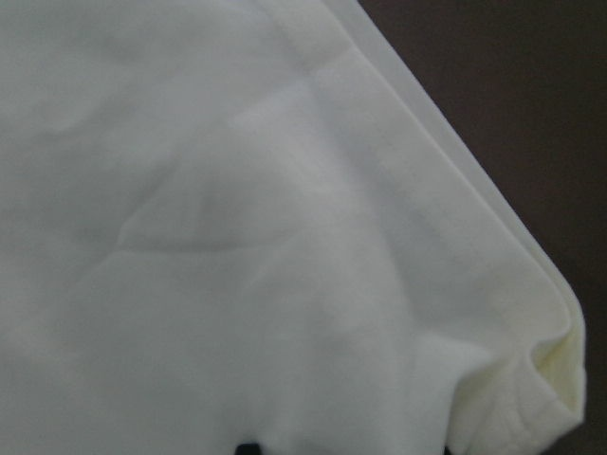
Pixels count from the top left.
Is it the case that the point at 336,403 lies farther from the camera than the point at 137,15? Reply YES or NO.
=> NO.
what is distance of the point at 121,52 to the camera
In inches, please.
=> ~6.1 inches.
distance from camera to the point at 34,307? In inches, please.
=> ~5.7 inches.
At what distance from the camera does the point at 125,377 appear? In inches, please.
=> ~5.6 inches.
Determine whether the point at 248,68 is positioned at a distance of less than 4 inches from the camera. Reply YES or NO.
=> NO.
